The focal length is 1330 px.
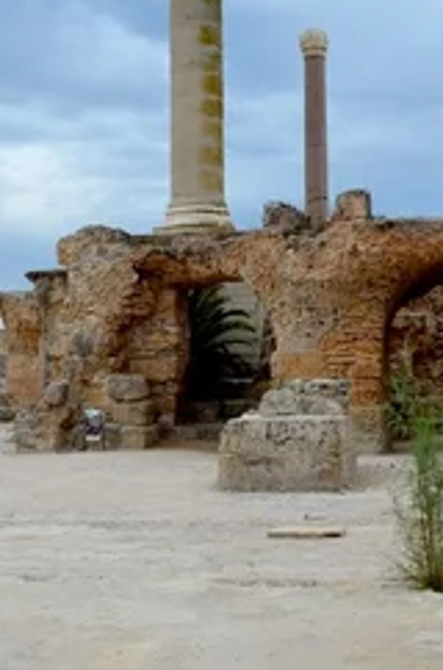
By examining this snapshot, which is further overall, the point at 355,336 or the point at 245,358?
the point at 245,358

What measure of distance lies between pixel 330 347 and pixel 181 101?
6.72 meters

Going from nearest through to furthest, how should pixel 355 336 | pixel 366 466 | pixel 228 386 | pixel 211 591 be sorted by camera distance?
pixel 211 591 → pixel 366 466 → pixel 355 336 → pixel 228 386

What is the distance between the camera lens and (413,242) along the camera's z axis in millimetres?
17352

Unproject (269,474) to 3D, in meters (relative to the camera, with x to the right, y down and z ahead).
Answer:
(0.45, 1.25, 12.30)

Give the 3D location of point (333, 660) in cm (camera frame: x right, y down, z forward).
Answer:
(42, 119, 505)

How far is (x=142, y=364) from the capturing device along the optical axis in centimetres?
1995

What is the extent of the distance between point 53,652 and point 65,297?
16.0 metres

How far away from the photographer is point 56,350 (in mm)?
21118

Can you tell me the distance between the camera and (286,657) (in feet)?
16.8

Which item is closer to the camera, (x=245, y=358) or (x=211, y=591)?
(x=211, y=591)

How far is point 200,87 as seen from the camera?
891 inches

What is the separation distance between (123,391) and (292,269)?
307 cm

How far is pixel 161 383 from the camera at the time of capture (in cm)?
1985

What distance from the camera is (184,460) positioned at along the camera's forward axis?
16327mm

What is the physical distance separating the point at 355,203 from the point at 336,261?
891mm

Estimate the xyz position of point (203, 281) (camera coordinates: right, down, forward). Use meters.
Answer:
(-0.26, -0.81, 19.77)

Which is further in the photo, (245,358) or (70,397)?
(245,358)

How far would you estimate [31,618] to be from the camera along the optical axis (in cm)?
608

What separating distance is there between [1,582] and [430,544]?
2.25 m

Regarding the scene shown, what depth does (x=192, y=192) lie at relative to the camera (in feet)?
73.9

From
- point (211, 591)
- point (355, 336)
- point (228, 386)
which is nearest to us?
point (211, 591)

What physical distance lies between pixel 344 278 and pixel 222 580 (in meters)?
11.0
